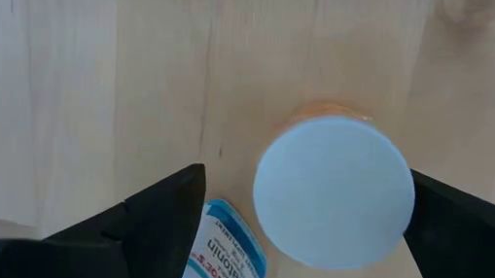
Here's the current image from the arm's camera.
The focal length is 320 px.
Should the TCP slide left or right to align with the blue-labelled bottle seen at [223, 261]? Left.
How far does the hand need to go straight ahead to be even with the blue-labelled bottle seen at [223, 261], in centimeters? 0.7cm.
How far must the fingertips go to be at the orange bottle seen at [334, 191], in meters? 0.024m.
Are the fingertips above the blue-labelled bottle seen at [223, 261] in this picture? Yes.
